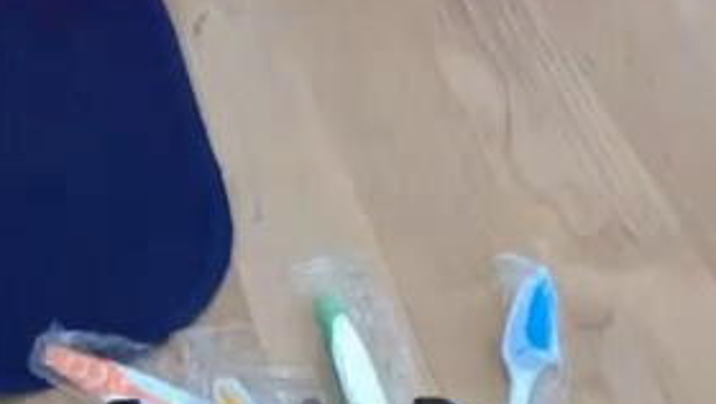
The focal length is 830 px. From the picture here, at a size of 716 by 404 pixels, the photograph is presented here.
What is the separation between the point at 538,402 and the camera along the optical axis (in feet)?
0.81

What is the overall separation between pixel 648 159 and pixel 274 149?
12.4 centimetres

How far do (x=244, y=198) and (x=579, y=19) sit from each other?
145 millimetres

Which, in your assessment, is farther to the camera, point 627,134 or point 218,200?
point 627,134

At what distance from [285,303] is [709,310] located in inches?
4.99

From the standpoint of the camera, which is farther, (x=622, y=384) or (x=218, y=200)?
(x=218, y=200)

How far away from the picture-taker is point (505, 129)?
305 mm

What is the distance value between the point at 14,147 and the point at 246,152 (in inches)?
3.34

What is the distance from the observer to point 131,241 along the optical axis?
268 mm

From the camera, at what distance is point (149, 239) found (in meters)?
0.27

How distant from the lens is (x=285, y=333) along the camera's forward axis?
0.835 ft

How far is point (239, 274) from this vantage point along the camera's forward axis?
0.27m

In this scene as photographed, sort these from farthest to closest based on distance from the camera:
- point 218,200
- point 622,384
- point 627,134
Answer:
point 627,134 > point 218,200 > point 622,384

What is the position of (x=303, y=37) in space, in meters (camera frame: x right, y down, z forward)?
(-0.023, -0.062, 0.326)

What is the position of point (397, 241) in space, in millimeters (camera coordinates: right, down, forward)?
(11, 13, 276)

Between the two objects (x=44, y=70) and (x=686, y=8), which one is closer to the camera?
(x=44, y=70)

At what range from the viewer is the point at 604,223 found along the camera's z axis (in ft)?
0.94

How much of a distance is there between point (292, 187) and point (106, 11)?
0.11 metres

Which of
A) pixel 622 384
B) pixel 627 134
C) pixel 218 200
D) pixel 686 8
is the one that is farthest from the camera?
pixel 686 8

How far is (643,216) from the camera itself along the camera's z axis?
28.8cm

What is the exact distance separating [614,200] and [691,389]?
0.217 ft

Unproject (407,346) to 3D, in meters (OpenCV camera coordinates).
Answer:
(0.014, 0.044, 0.255)

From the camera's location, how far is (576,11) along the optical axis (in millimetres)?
338
